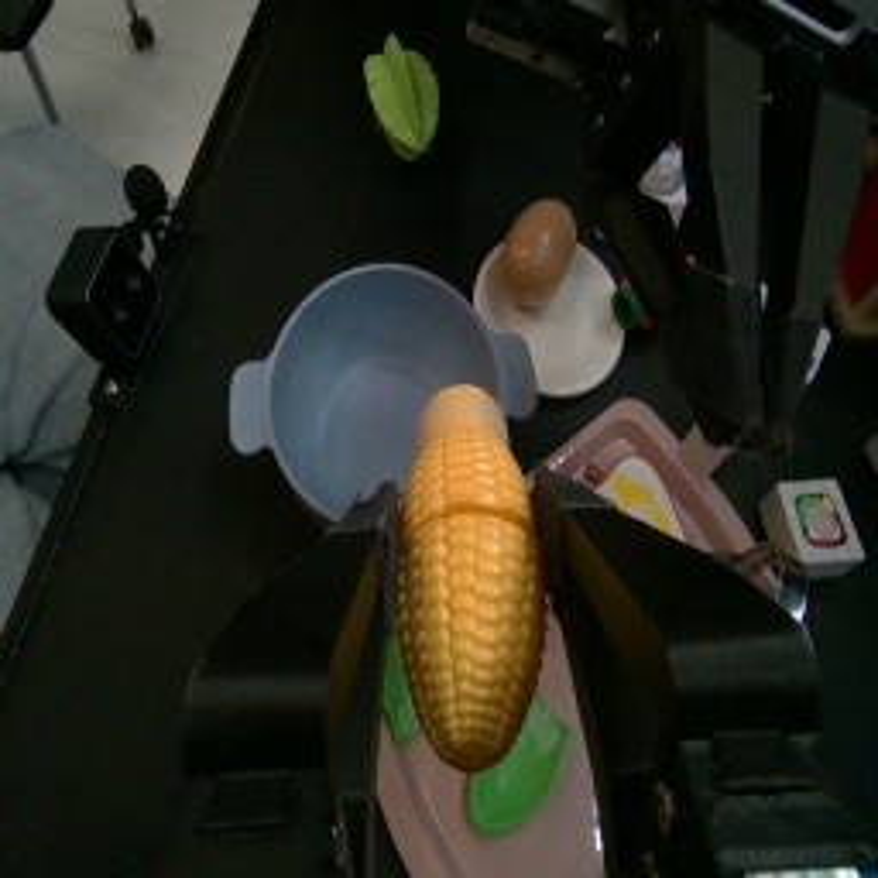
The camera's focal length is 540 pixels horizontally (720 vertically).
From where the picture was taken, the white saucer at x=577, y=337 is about 34.5 cm away.
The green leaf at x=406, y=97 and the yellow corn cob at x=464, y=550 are 35.0 cm apart.
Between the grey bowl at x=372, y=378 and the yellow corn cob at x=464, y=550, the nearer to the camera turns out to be the yellow corn cob.
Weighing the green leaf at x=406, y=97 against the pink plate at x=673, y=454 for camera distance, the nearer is the pink plate.
